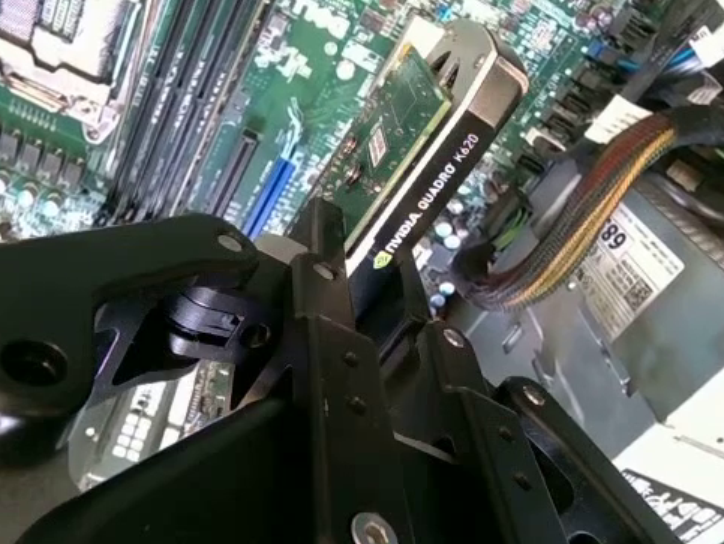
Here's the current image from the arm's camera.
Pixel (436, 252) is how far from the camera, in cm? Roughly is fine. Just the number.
31
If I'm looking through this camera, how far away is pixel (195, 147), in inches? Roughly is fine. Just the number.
11
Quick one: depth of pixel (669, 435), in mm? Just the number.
195
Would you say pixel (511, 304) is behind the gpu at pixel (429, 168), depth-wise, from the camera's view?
Yes.
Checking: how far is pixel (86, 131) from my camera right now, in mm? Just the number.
275
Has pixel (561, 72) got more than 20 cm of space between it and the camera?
Yes.
